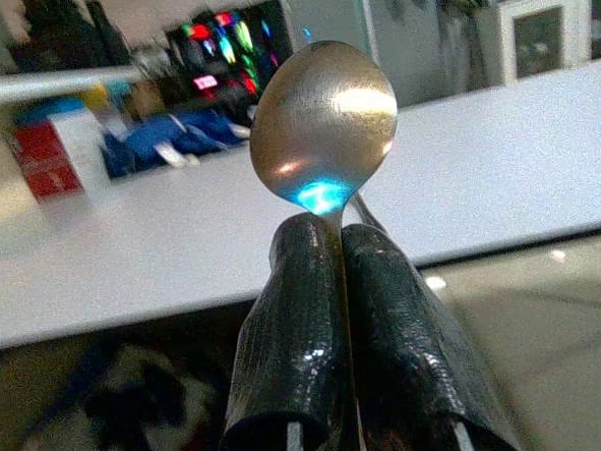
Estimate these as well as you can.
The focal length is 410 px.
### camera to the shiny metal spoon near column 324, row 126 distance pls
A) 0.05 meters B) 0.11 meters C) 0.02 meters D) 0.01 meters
B

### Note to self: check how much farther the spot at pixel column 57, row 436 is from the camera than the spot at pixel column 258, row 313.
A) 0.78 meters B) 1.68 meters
A

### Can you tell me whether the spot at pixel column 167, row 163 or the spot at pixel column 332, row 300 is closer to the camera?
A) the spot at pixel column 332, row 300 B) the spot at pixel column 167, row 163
A

